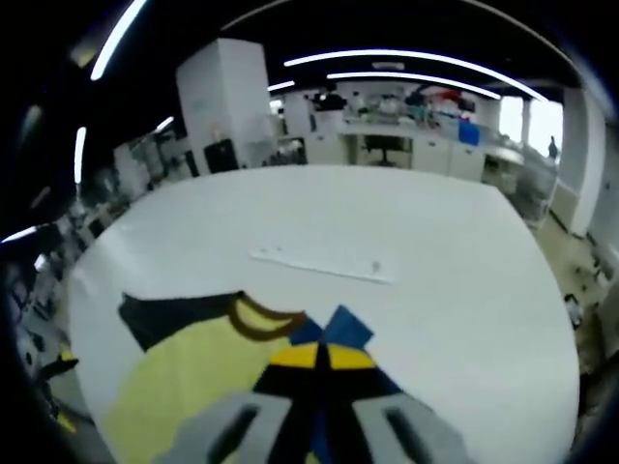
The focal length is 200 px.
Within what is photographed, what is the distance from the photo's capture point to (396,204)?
487 mm

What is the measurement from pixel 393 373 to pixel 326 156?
2232 millimetres

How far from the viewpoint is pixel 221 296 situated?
0.327 m

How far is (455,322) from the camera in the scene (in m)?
0.226

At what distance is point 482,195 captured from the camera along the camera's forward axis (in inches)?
19.59

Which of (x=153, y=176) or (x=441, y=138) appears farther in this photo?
(x=153, y=176)

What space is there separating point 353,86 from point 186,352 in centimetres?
607.2

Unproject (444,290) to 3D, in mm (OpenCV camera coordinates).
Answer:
(199, 63, 270)

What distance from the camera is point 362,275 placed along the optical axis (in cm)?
32.3

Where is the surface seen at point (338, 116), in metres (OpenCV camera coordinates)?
(0.223, -1.446, 1.849)

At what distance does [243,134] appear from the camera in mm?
2281

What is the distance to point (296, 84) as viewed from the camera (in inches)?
153.21

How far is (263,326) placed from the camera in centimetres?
27.5

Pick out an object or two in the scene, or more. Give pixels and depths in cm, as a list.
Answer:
- strip (324, 264): 35.5 cm
- blue sleeve (338, 328): 12.1 cm

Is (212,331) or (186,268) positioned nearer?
(212,331)

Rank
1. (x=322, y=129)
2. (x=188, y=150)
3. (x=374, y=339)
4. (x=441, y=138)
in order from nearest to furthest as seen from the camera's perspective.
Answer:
(x=374, y=339) < (x=441, y=138) < (x=322, y=129) < (x=188, y=150)

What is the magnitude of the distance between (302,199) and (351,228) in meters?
0.205

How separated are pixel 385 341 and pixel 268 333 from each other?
15.9 cm
